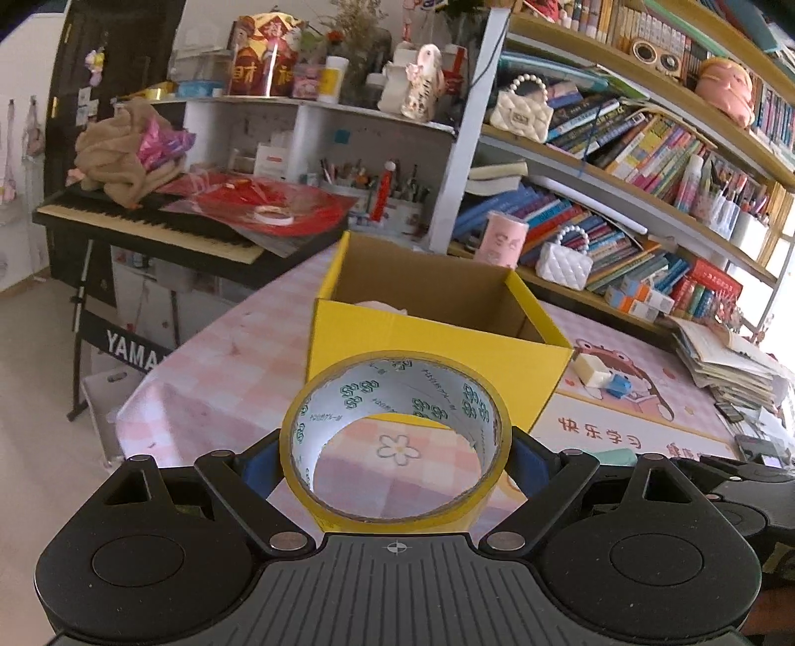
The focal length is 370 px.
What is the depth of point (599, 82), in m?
0.555
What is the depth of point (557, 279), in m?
0.777
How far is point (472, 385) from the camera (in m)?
0.140
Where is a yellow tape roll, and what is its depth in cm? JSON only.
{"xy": [421, 384], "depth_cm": 15.6}
